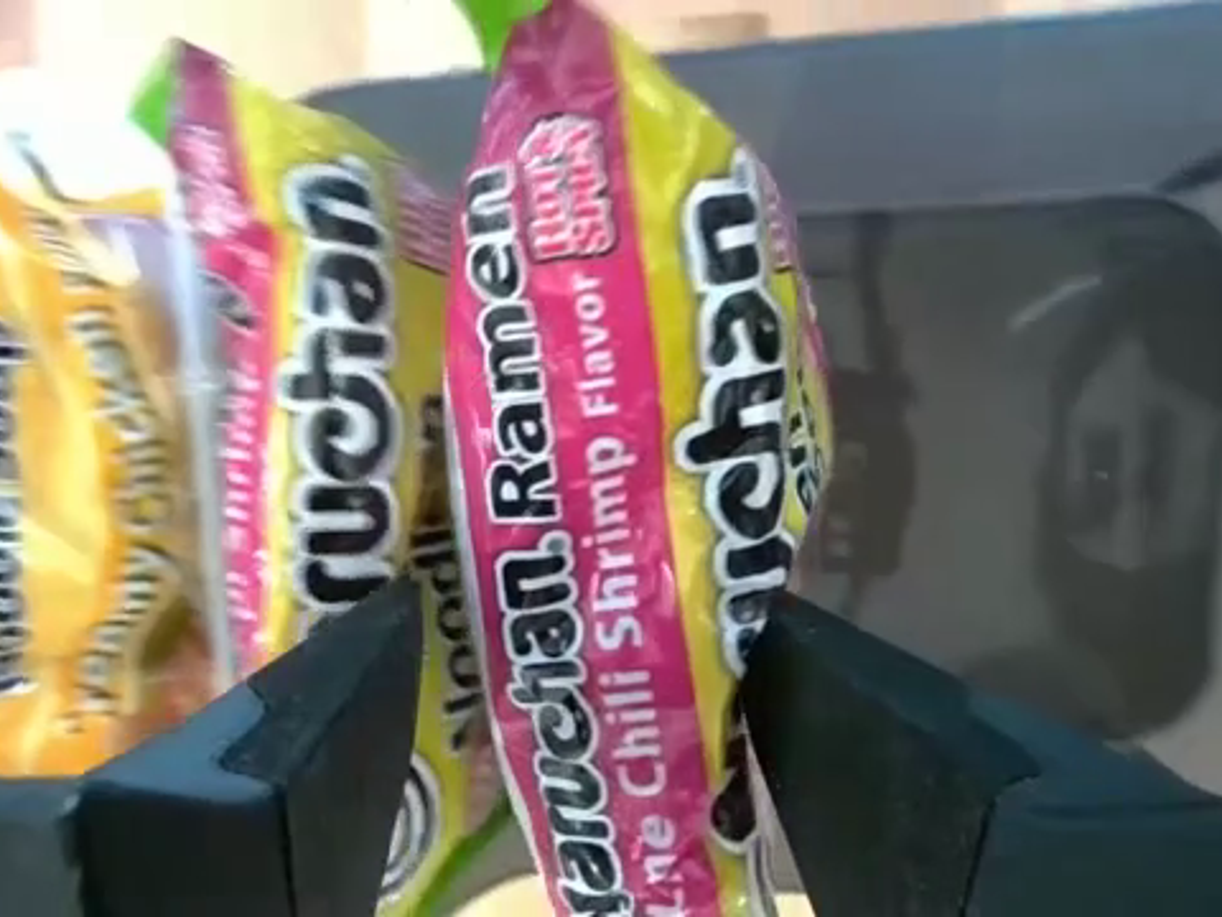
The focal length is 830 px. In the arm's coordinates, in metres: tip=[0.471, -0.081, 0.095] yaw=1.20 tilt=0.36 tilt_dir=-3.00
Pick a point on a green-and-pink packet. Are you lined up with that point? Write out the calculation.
Green-and-pink packet: pixel (632, 434)
Spot straight below the gripper: (574, 610)
Error right in the picture ≈ 0.008 m
Error up in the picture ≈ 0.024 m
Picture right, in the arm's axes = (cos(yaw), sin(yaw)) = (cos(1.20), sin(1.20)) = (0.362, 0.932)
Picture up, in the arm's axes = (-sin(yaw), cos(yaw)) = (-0.932, 0.362)
Move = error right × picture right + error up × picture up = 0.008 × (0.362, 0.932) + 0.024 × (-0.932, 0.362) = (-0.019, 0.016) m
New position = tip + move = (0.471, -0.081) + (-0.019, 0.016) = (0.452, -0.065) m
Distance to move = √((-0.019)² + 0.016²) = 0.025 m
Lined up (within 0.02 m)? 0.025 ≥ 0.02, so no
